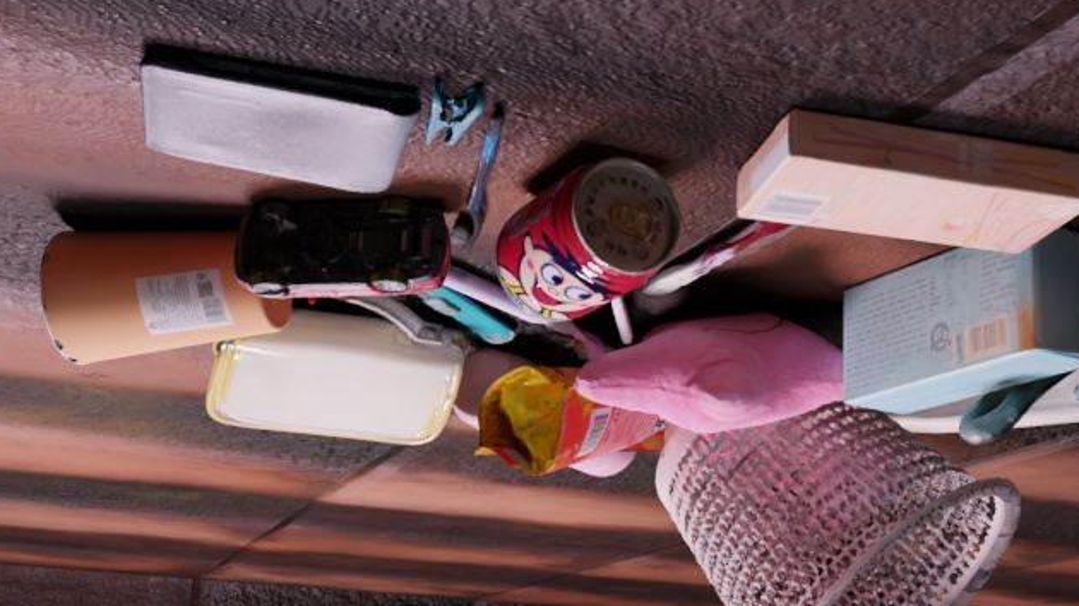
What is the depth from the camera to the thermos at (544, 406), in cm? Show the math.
Edge pixels: (456, 396), (658, 447)
Actual span parallel to the image plane ≈ 15.9 cm
Span in the image = √((658 − 456)² + (447 − 396)²) = 208 px
Focal length ≈ 1570 px
Distance from the camera = focal length × actual span / span in the image = 1570 × 15.9 / 208 = 120.0 cm
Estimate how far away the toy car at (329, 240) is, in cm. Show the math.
Edge pixels: (235, 249), (451, 244)
Actual span parallel to the image plane ≈ 11.8 cm
Span in the image = √((451 − 235)² + (249 − 244)²) = 216 px
Distance from the camera = focal length × actual span / span in the image = 1570 × 11.8 / 216 = 85.8 cm
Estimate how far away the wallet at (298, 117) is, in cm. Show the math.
Edge pixels: (140, 88), (412, 135)
Actual span parallel to the image plane ≈ 12.8 cm
Span in the image = √((412 − 140)² + (135 − 88)²) = 276 px
Distance from the camera = focal length × actual span / span in the image = 1570 × 12.8 / 276 = 72.8 cm
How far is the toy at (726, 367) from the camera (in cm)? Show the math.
Edge pixels: (578, 391), (842, 359)
Actual span parallel to the image plane ≈ 17.2 cm
Span in the image = √((842 − 578)² + (391 − 359)²) = 266 px
Distance from the camera = focal length × actual span / span in the image = 1570 × 17.2 / 266 = 101.5 cm
